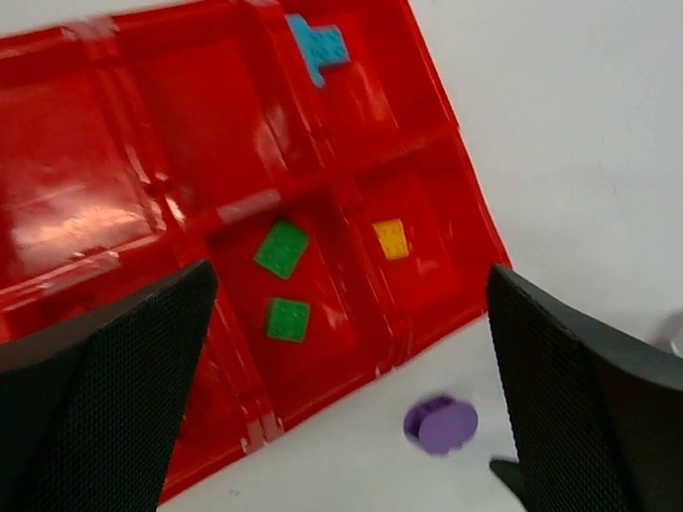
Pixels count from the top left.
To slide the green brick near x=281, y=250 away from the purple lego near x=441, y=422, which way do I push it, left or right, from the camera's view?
left

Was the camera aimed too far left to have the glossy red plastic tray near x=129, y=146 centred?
no

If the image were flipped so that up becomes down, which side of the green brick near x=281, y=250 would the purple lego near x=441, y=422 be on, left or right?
right

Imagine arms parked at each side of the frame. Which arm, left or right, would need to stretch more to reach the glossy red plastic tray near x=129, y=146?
right

